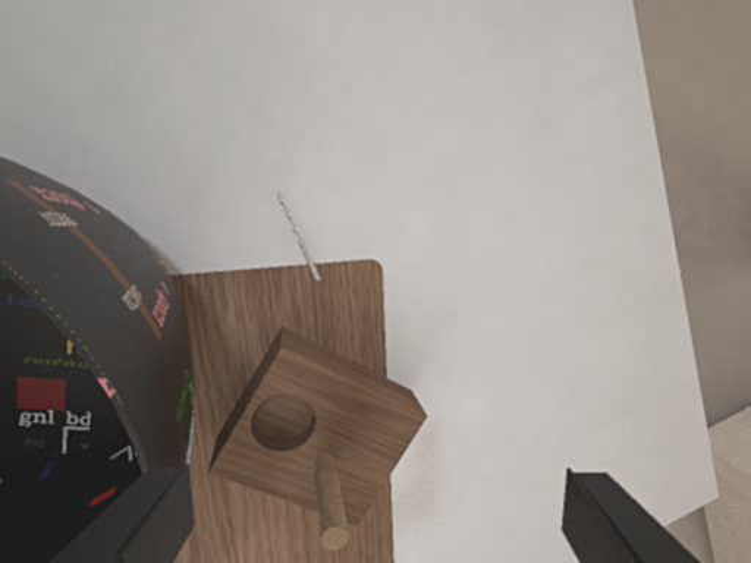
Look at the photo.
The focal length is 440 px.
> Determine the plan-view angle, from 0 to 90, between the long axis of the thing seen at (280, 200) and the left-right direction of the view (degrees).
68
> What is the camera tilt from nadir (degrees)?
18
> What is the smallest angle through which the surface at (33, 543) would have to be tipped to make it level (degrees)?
78
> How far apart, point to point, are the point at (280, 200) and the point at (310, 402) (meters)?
0.127
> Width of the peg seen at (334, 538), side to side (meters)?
0.014
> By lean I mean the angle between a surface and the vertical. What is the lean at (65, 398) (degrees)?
90
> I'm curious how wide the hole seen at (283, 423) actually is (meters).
0.040
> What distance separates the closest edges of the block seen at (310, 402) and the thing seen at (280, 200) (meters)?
0.039
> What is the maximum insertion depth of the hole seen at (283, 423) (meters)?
0.014
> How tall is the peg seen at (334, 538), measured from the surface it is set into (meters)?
0.062
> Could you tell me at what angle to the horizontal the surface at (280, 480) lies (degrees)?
0
